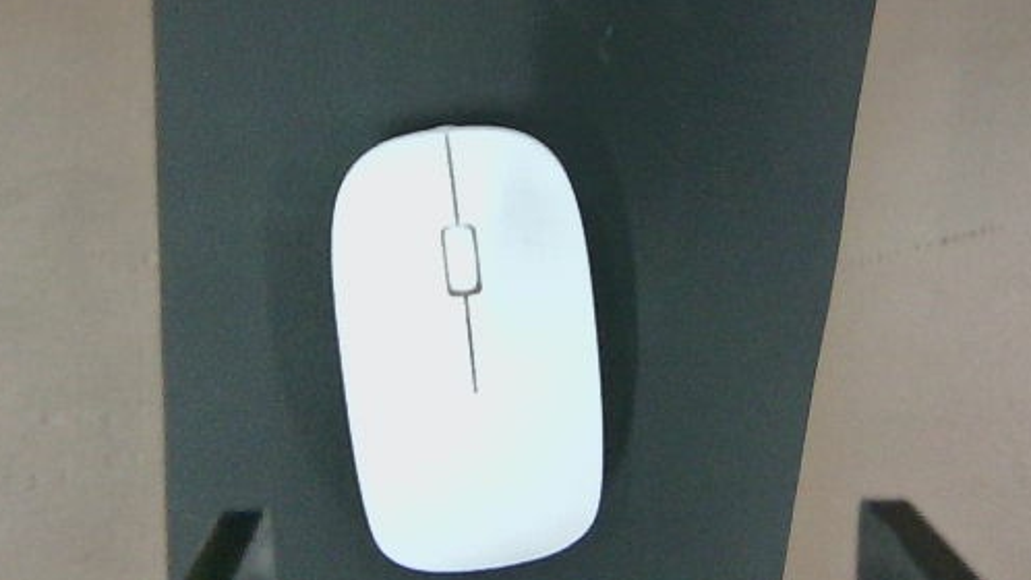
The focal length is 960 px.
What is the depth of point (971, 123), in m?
0.254
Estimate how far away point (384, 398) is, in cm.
23.1
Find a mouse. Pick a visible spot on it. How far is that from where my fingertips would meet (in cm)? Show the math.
Where the fingertips would meet: at (557, 527), depth ~ 16.0 cm
Mouse: at (462, 282), depth ~ 22.7 cm
Ahead = object depth - fingertip depth = 22.7 - 16.0 = 6.7 cm
Right of the fingertips ~ -1.7 cm
Down from the fingertips ~ -3.3 cm
Distance = sqrt(ahead**2 + right**2 + down**2) = sqrt(6.7**2 + (-1.7)**2 + (-3.3)**2) = 7.7 cm
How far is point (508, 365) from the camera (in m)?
0.232
